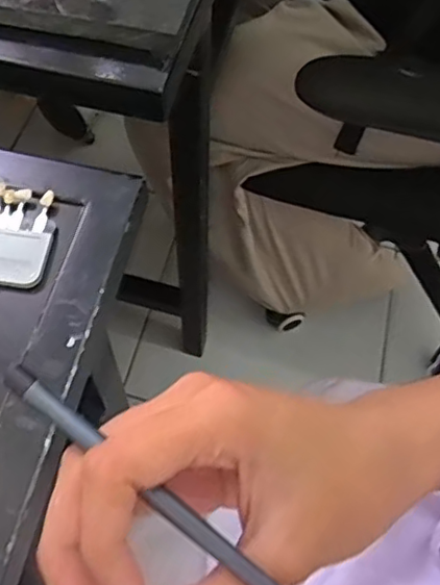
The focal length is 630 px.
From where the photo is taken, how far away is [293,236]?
0.90 metres

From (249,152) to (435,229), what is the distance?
0.23 m

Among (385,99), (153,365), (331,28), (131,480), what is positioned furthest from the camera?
(153,365)

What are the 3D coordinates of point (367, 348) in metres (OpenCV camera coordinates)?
(0.246, 0.088, 1.130)

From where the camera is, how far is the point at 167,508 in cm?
21.0

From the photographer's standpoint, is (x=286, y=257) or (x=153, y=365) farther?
(x=153, y=365)

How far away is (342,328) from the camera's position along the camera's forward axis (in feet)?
3.64

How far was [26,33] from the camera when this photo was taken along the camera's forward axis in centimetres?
42.1

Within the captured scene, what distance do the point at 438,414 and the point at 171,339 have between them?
0.86 m

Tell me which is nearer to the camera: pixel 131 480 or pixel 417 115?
pixel 131 480

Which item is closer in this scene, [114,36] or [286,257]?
[114,36]

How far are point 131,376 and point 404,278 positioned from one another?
481 mm

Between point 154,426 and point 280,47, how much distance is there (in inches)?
22.73

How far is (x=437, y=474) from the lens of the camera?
0.26 m

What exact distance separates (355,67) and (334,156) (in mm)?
182

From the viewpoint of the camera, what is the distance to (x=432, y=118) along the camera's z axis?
20.88 inches

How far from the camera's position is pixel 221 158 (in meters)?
0.77

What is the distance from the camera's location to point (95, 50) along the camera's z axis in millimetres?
417

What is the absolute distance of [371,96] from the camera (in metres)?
0.53

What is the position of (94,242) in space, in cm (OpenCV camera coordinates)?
(-8.1, -3.3, 40.0)

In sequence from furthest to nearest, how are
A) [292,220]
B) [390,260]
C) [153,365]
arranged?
[153,365] → [390,260] → [292,220]

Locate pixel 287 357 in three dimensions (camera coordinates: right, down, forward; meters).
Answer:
(0.112, 0.106, 1.135)

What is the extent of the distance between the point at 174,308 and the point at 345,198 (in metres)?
0.34
